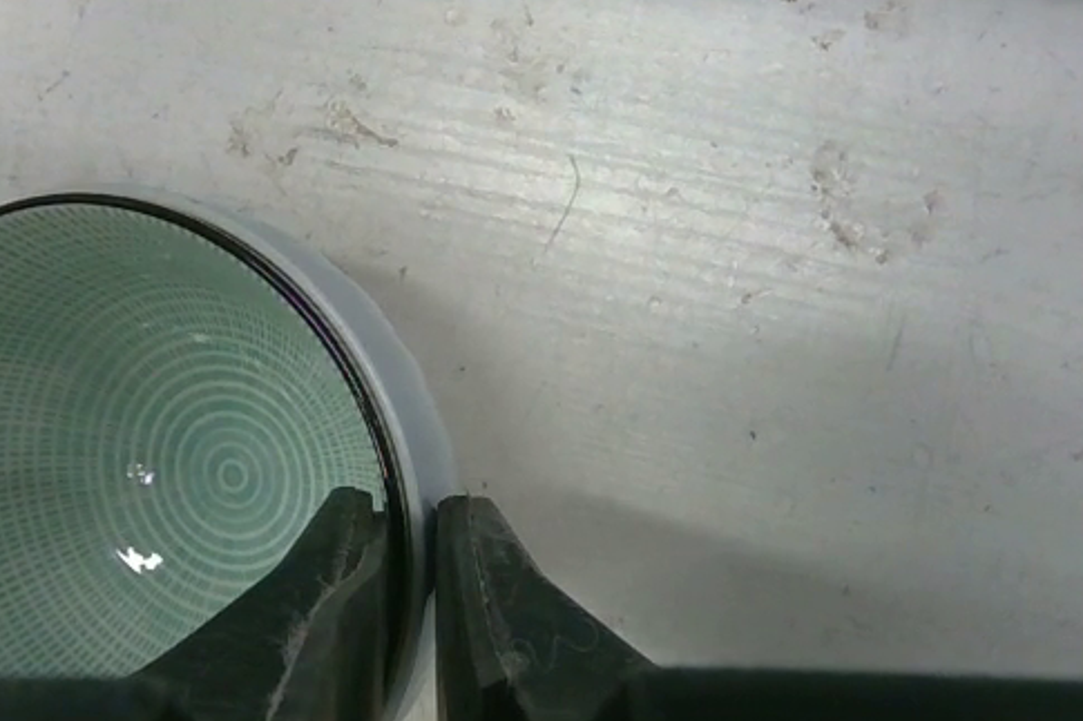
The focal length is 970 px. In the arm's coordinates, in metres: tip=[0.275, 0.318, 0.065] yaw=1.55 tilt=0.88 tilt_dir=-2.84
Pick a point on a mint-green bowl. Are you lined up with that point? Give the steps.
Mint-green bowl: at (94, 440)
Going straight down, the gripper lands at: (515, 467)
Gap right in the picture ≈ -0.075 m
Gap up in the picture ≈ 0.006 m
Picture right, in the arm's axes = (cos(yaw), sin(yaw)) = (cos(1.55), sin(1.55)) = (0.021, 1.000)
Picture up, in the arm's axes = (-sin(yaw), cos(yaw)) = (-1.000, 0.021)
Move = gap right * picture right + gap up * picture up = -0.075 * (0.021, 1.000) + 0.006 * (-1.000, 0.021) = (-0.008, -0.075) m
Goal = tip + move = (0.275, 0.318) + (-0.008, -0.075) = (0.267, 0.243) m
Distance to move = sqrt((-0.008)^2 + (-0.075)^2) = 0.075 m
Lined up (within 0.02 m)? 0.075 >= 0.02, so no
